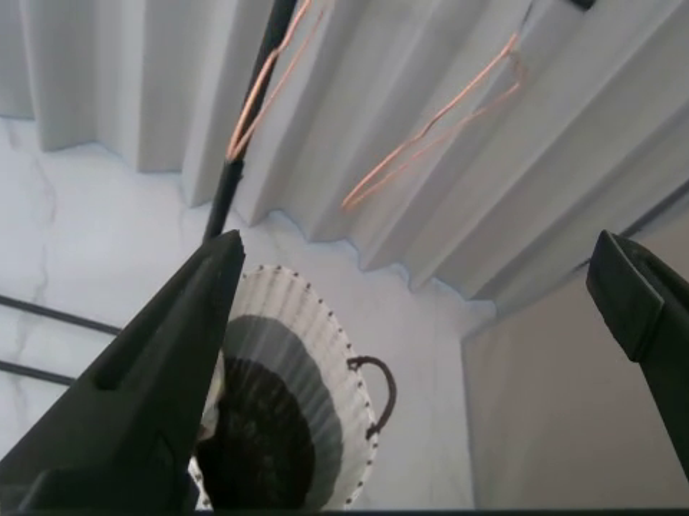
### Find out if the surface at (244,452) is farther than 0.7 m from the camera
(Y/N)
Y.

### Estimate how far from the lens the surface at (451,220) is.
1.45 m from the camera.

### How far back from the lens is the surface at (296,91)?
It's 1.16 m away.

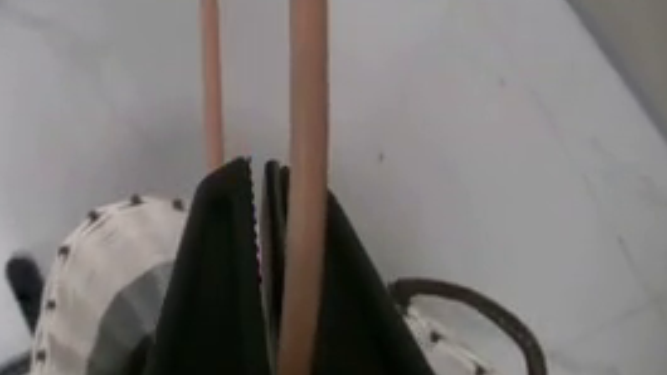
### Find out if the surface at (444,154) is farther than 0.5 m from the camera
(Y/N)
Y.

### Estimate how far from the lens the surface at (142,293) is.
0.79 m from the camera.

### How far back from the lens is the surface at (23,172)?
It's 1.07 m away.

